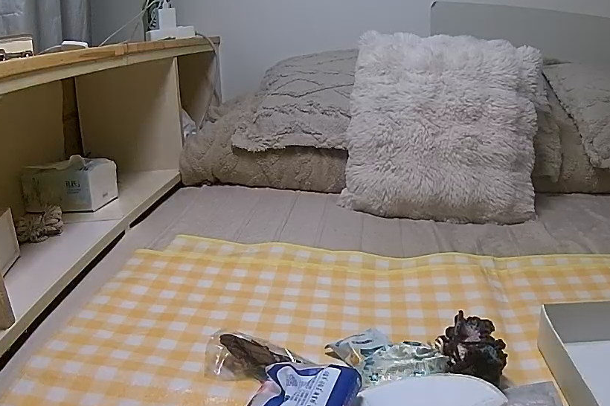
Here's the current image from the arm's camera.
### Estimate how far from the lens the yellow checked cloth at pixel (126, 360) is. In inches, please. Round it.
20 inches

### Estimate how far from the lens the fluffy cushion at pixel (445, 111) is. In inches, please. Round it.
38 inches

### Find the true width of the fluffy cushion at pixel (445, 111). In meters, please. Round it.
0.35 meters

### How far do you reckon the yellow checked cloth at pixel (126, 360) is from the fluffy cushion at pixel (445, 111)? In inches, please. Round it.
28 inches

